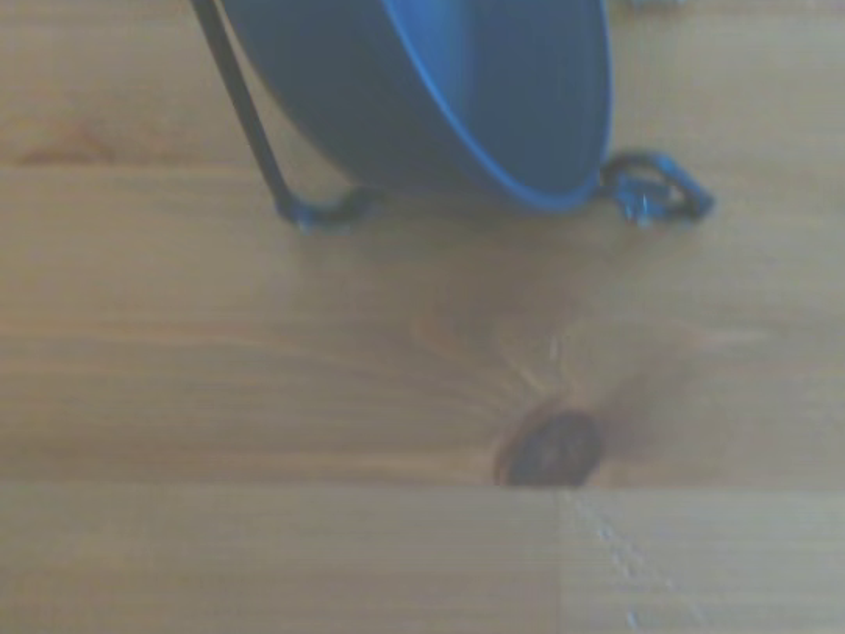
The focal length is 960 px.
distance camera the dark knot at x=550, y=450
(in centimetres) 26
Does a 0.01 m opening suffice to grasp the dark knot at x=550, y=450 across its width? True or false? false
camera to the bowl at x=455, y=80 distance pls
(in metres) 0.28
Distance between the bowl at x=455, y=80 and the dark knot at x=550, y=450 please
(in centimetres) 11
